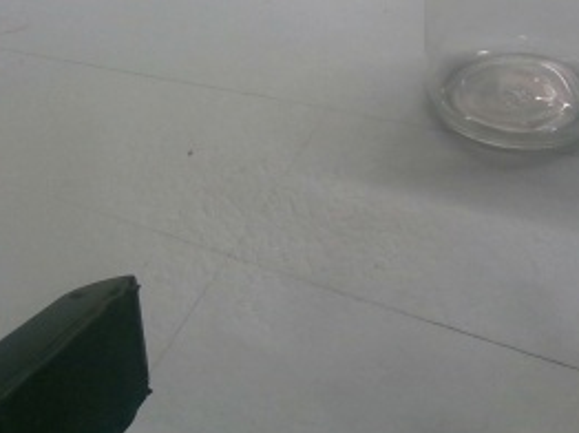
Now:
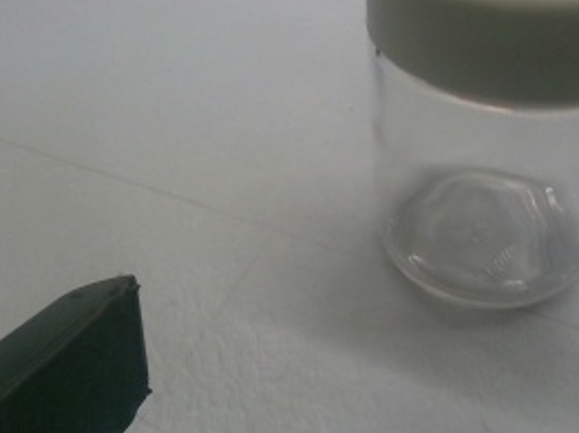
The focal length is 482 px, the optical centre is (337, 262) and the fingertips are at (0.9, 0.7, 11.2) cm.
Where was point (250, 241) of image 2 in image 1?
[307, 119]
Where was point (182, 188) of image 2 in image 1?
[236, 84]
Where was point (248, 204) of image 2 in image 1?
[301, 91]
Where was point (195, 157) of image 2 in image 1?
[245, 59]
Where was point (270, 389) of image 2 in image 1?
[342, 226]
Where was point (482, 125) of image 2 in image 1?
out of view
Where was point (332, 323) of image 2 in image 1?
[391, 174]
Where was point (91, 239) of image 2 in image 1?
[158, 129]
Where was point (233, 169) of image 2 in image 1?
[282, 65]
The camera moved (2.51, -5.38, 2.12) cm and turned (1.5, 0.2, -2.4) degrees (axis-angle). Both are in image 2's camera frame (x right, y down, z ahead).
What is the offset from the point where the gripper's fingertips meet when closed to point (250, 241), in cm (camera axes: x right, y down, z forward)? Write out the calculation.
Same point in image 1: (307, 119)
Lens distortion: small
With the camera's turn undone = (307, 119) rotated by (-1.5, -0.2, 2.4) degrees = (311, 131)
Shift in y = 131 - 241 = -110 px
Pixels from centre = 131 - 262 = -131 px
Depth = (focal length × move down - pixels from centre × move ahead) / shift = (482 × (-5.38) - (-131) × 2.12) / (-110) = (-2593.16 - (-277.72)) / (-110) = -2315.44 / (-110) = 21.0 cm
Right of the camera = (x - centre x) × depth / focal length = (250 - 337) × 21.0 / 482 = -3.8 cm
Down from the camera = (y - centre y) × depth / focal length = (241 - 262) × 21.0 / 482 = -0.9 cm
Offset = (right, down, depth) - fingertips = (-3.8, -0.9, 21.0) - (0.9, 0.7, 11.2) = (-4.7, -1.6, 9.8) cm
Between the fingers? no
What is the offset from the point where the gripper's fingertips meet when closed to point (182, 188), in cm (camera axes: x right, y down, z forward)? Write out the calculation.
Same point in image 1: (236, 84)
Lens distortion: small
With the camera's turn undone = (236, 84) rotated by (-1.5, -0.2, 2.4) degrees = (242, 94)
Shift in y = 94 - 188 = -94 px
Pixels from centre = 94 - 262 = -168 px
Depth = (focal length × move down - pixels from centre × move ahead) / shift = (482 × (-5.38) - (-168) × 2.12) / (-94) = (-2593.16 - (-356.16)) / (-94) = -2237 / (-94) = 23.8 cm
Right of the camera = (x - centre x) × depth / focal length = (182 - 337) × 23.8 / 482 = -7.7 cm
Down from the camera = (y - centre y) × depth / focal length = (188 - 262) × 23.8 / 482 = -3.7 cm
Offset = (right, down, depth) - fingertips = (-7.7, -3.7, 23.8) - (0.9, 0.7, 11.2) = (-8.6, -4.4, 12.6) cm
Between the fingers? no
